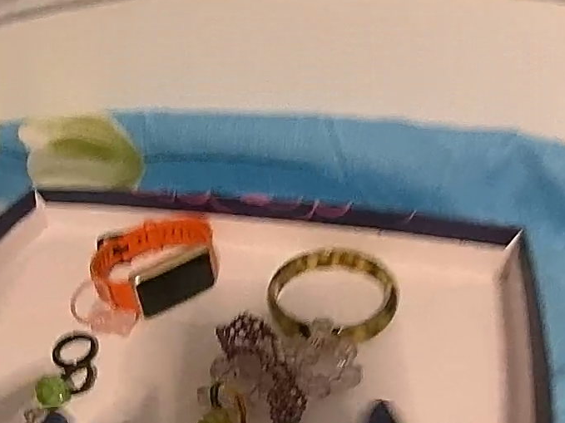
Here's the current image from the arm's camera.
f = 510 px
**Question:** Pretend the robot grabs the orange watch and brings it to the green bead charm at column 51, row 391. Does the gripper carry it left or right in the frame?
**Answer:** left

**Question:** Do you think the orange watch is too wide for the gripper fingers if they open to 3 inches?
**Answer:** nope

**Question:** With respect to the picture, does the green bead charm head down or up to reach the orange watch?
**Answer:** up

